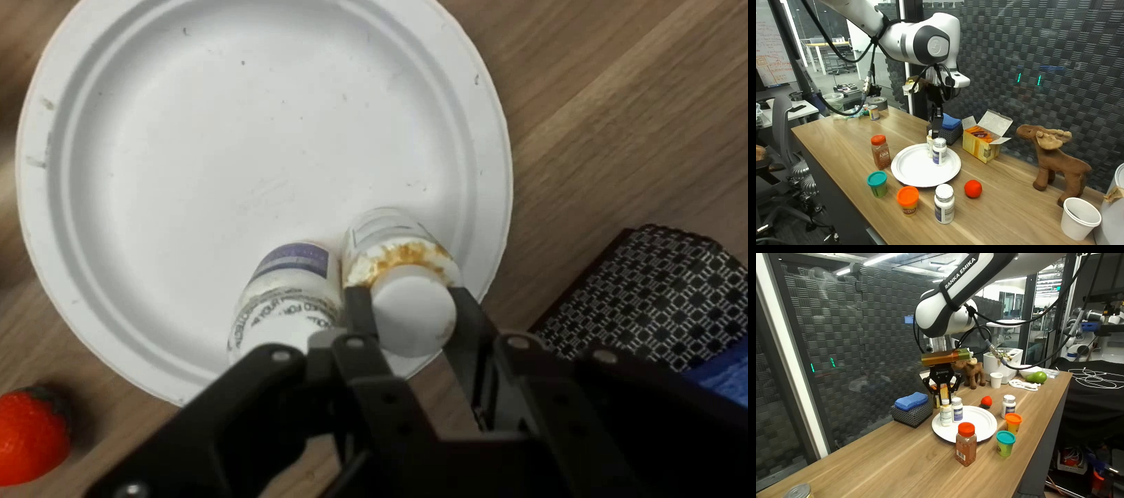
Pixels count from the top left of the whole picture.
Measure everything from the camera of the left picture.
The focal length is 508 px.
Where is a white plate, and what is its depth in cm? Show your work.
Pixel: (245, 125)
Endpoints: (18, 202), (512, 202)
Size in pixels = 512 - 18 = 494 px
True size ≈ 22.2 cm
Distance from the camera = focal length × true size / size in pixels = 508 × 22.2 / 494 = 22.8 cm
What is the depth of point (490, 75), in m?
0.208
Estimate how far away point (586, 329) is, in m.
0.203
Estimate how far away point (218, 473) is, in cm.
8.8
